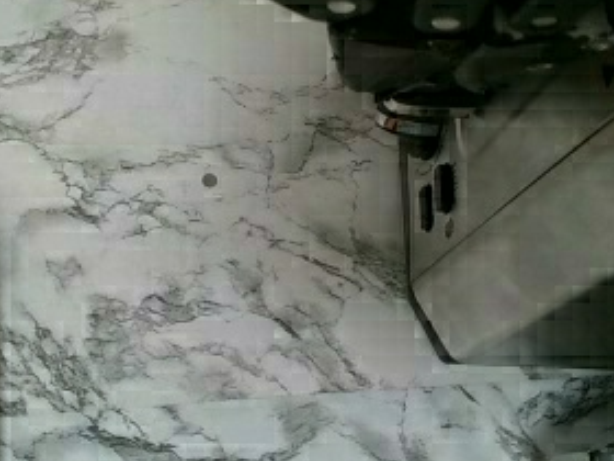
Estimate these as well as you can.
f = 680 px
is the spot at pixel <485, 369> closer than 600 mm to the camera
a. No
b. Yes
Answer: b
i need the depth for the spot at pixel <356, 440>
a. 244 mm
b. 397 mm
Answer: a
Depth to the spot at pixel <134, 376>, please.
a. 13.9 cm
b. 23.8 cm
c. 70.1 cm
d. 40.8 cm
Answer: b
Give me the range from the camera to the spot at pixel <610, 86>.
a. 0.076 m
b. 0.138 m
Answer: b
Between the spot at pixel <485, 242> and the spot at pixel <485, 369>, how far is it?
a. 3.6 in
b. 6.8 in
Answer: a
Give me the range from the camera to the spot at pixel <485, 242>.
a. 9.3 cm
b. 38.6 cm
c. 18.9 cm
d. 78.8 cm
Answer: c
